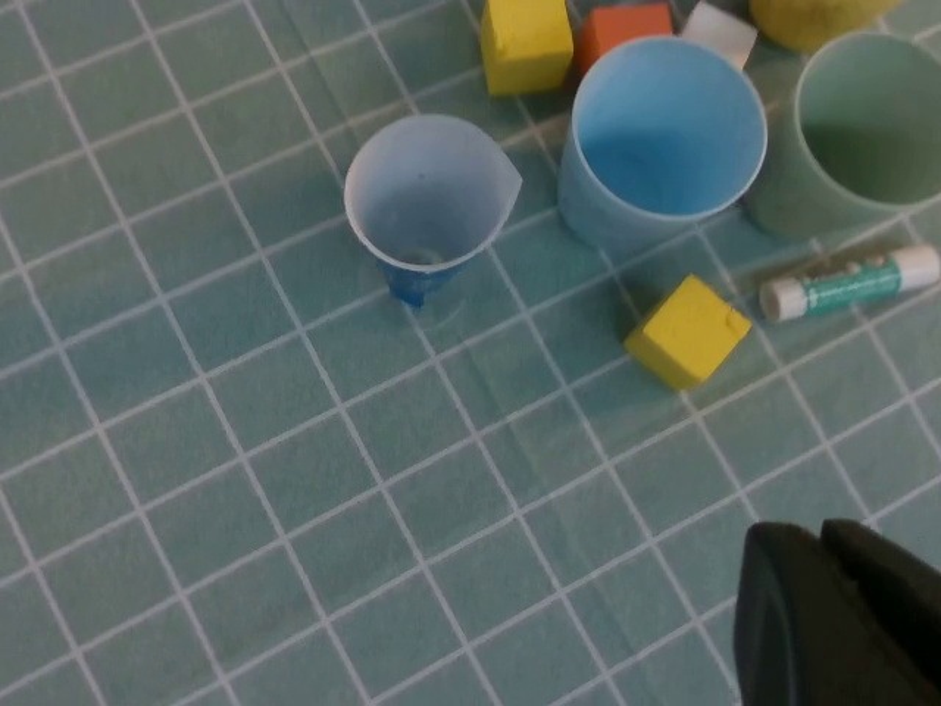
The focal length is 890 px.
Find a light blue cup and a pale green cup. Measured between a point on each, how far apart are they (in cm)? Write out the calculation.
Light blue cup: pixel (669, 140), depth ≈ 40.0 cm
Pale green cup: pixel (868, 133), depth ≈ 41.0 cm
Gap in the image plane ≈ 9.2 cm
Depth gap = 41.0 - 40.0 = 1.0 cm
Distance = √(gap in the image plane² + depth gap²) = √(9.2² + 1.0²) = 9.3 cm
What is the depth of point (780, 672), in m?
0.101
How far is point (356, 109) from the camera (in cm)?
42.6
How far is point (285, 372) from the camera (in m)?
0.401
